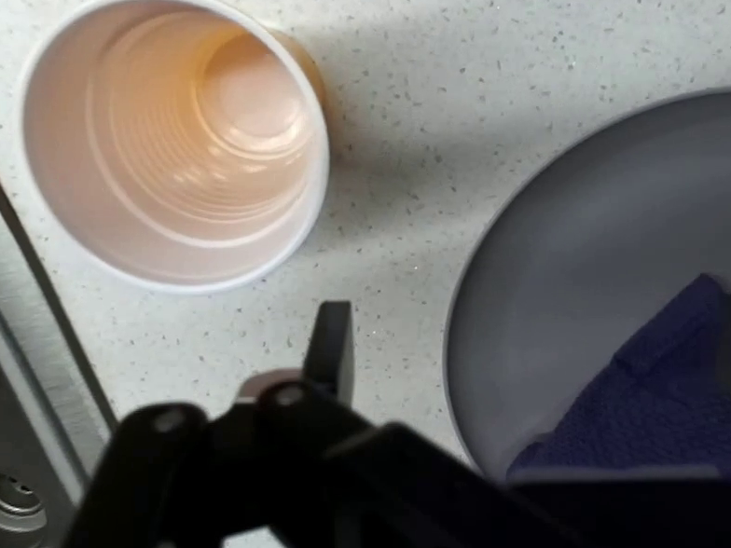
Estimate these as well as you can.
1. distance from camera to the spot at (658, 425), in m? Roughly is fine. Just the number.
0.33
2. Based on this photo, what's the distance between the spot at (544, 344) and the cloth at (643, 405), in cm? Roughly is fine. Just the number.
6
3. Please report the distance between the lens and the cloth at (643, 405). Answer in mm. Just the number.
339
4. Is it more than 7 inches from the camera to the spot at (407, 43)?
yes
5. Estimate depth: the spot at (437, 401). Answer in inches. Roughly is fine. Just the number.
14
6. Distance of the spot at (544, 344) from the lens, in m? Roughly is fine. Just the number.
0.35
